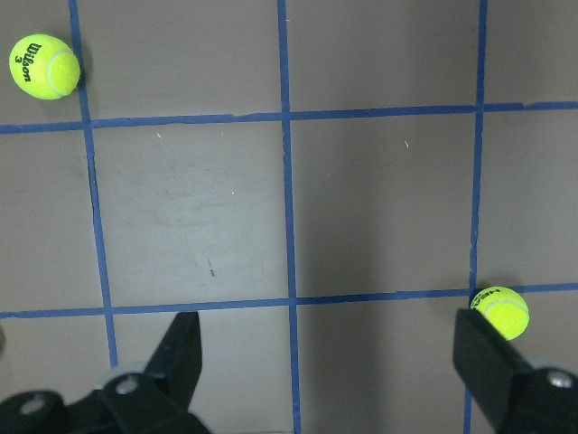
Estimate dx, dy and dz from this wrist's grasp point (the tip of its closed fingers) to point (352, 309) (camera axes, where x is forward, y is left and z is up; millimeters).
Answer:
(401, -63, -86)

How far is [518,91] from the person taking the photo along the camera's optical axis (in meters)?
0.521

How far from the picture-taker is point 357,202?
1.759 feet

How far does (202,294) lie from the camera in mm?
549

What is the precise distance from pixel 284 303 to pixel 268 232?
0.317 ft

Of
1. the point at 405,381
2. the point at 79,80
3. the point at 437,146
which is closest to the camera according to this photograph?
the point at 79,80

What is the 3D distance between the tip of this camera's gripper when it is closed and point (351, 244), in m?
0.391

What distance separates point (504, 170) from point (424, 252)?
0.144 m

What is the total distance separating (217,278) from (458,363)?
0.435 metres

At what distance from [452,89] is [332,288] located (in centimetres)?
29.1

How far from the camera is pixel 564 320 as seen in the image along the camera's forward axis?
1.889ft

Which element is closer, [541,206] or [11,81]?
[11,81]

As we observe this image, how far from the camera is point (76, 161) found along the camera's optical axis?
1.682 ft

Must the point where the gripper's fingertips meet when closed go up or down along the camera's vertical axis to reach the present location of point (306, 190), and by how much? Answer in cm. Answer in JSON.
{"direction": "up", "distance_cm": 7.0}

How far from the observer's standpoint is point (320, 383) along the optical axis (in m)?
0.577

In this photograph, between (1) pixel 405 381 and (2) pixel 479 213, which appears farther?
(1) pixel 405 381

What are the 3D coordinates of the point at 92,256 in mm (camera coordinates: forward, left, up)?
(534, 258, -52)

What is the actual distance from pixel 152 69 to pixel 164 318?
312 mm

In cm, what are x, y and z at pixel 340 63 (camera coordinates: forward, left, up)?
(50.6, -5.3, 18.2)

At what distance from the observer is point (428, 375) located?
0.581 m

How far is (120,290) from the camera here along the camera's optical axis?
0.543 meters

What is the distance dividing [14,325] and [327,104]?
0.491 metres

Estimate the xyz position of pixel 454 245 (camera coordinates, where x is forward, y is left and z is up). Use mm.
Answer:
(551, -207, -39)

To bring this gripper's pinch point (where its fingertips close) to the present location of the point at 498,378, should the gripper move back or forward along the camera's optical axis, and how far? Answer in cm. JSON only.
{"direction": "back", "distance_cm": 4.7}

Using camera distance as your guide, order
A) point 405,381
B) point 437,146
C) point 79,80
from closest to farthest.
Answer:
point 79,80
point 437,146
point 405,381

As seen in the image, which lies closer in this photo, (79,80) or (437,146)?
(79,80)

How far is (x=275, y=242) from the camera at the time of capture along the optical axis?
0.541 m
